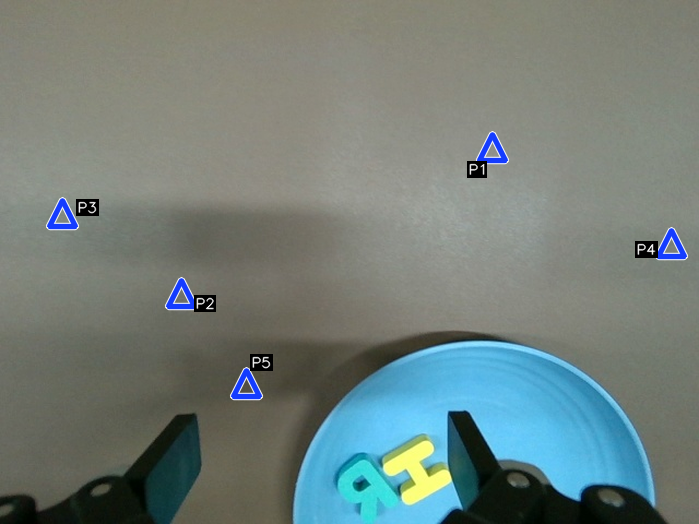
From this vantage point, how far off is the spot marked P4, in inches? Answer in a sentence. The spot marked P4 sits about 9.6 inches away.
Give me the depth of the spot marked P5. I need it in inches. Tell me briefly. 9.7 inches.
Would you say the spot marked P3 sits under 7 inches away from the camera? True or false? false
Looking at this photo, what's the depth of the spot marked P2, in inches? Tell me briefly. 9.5 inches.
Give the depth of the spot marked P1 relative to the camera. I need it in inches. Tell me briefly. Close to 9.4 inches.
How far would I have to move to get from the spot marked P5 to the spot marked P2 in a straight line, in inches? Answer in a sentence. They're about 2.5 inches apart.
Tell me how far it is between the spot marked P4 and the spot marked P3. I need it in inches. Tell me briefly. Close to 13.8 inches.
